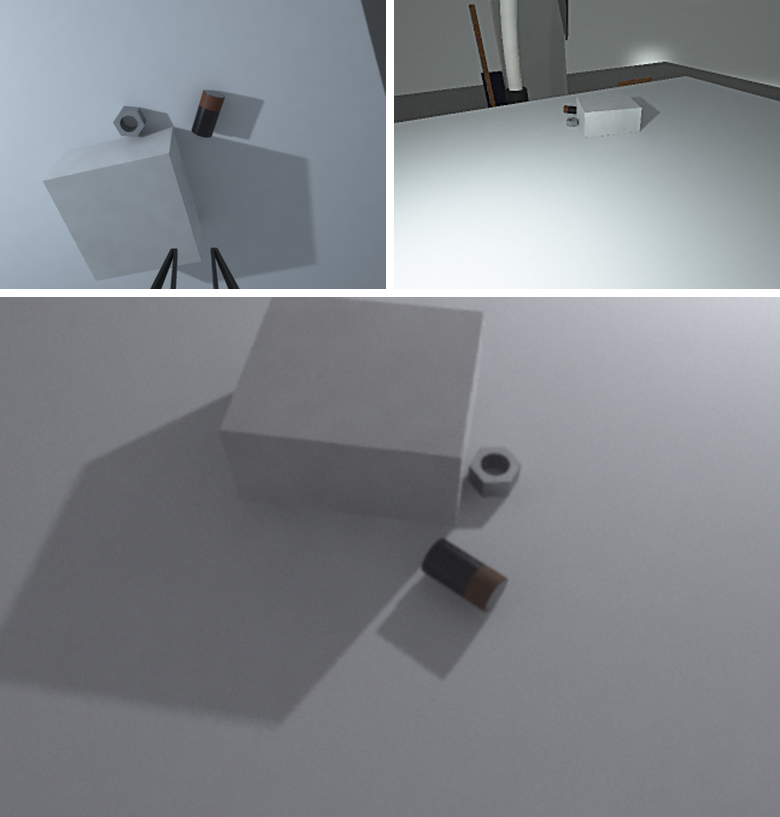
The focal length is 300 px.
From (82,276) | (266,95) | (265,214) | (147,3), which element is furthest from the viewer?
(82,276)

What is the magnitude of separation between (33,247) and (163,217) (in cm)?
24.4

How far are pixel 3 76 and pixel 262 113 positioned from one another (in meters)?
0.304

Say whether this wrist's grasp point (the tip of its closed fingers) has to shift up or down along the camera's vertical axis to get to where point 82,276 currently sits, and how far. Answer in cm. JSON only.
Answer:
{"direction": "down", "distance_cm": 15.7}

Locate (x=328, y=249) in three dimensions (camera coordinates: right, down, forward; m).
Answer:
(0.207, 0.162, 0.456)

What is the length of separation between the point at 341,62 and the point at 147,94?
0.738 ft

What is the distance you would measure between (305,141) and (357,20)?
0.483 ft

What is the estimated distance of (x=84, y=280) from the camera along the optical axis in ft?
1.565

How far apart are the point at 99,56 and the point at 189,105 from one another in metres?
0.114

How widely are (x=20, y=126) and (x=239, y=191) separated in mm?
294

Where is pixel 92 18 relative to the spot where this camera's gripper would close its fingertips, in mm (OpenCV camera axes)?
(-107, -188, 164)

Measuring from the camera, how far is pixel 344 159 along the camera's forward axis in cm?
39.1

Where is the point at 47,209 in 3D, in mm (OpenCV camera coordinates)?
(-204, 91, 417)

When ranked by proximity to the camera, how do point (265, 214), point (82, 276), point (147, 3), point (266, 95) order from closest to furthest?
1. point (147, 3)
2. point (266, 95)
3. point (265, 214)
4. point (82, 276)

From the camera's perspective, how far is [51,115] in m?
0.359

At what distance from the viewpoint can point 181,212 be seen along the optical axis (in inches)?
13.16

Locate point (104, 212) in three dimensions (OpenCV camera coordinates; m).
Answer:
(-0.100, 0.077, 0.333)

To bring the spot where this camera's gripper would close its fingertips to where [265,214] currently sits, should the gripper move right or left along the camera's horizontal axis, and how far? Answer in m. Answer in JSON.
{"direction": "right", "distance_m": 0.103}

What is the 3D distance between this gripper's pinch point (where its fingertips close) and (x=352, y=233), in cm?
38.5

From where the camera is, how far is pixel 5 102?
0.352 m

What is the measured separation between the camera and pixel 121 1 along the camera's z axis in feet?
1.011

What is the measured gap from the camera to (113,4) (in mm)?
309

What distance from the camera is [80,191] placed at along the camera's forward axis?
1.052ft

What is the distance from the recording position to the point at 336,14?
0.316 meters

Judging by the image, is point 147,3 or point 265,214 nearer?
point 147,3

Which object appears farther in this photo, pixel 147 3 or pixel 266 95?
pixel 266 95
